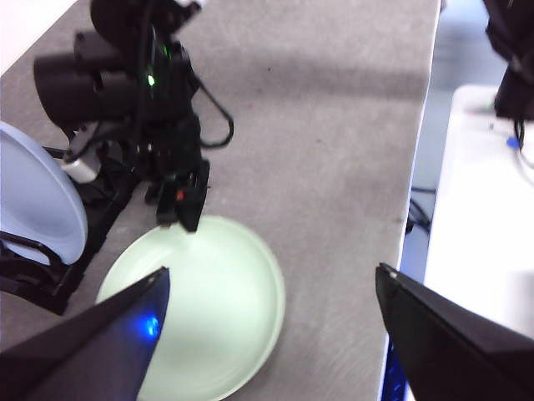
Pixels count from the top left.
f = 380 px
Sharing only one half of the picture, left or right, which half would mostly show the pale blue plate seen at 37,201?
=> left
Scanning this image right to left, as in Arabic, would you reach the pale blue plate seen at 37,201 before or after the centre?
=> after
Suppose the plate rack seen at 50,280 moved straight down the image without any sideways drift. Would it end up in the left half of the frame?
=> yes
